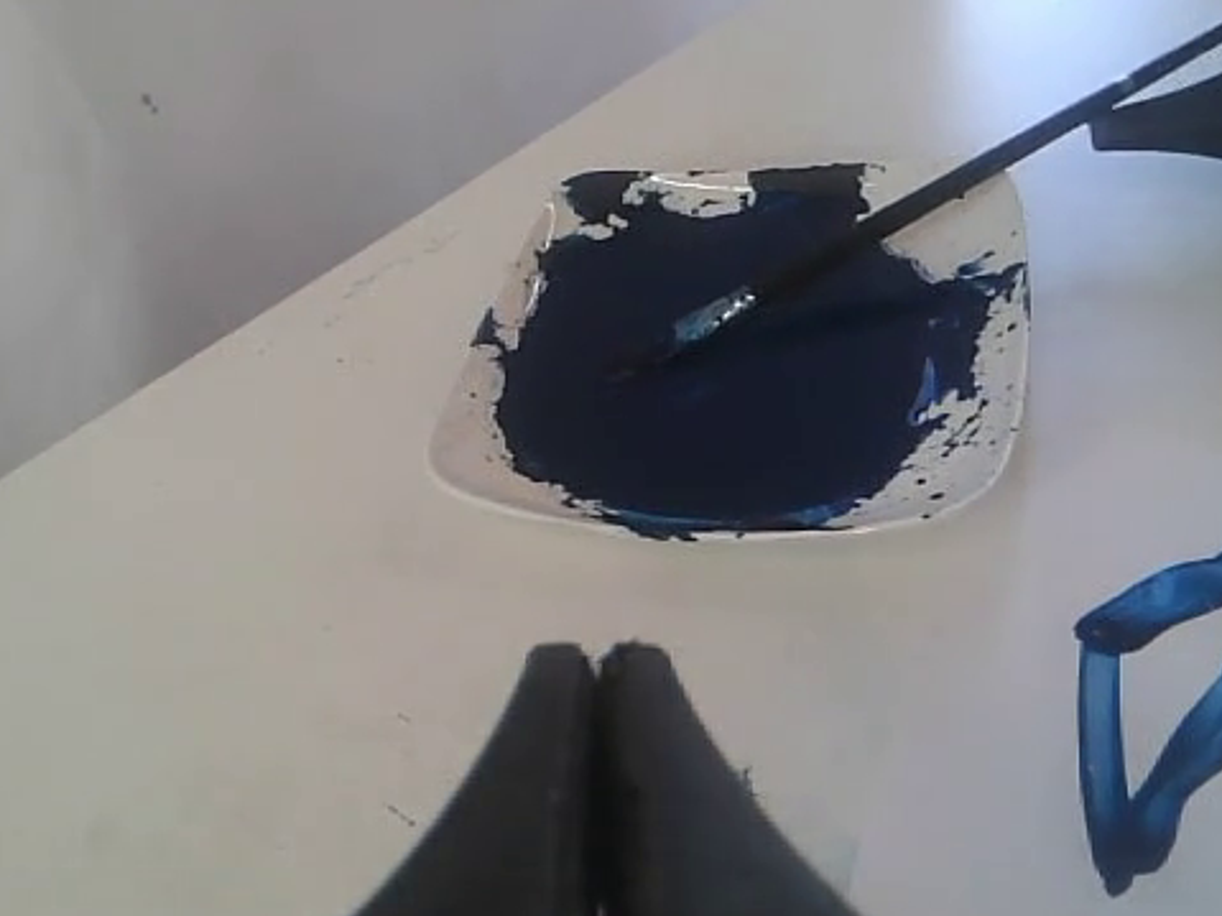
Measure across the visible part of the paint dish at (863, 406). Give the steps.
Actual span ≈ 23.2 cm
Edges: (467, 362), (1028, 342)
Span in the image = √((1028 − 467)² + (362 − 342)²) = 561 px
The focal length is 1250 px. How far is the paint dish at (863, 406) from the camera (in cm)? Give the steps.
Distance = focal length × actual span / span in the image = 1250 × 23.2 / 561 = 51.7 cm
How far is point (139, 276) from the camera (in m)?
0.665
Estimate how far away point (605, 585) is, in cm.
46.7
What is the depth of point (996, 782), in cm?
37.8
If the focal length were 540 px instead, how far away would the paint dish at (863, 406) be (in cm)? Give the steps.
Distance = focal length × actual span / span in the image = 540 × 23.2 / 561 = 22.3 cm
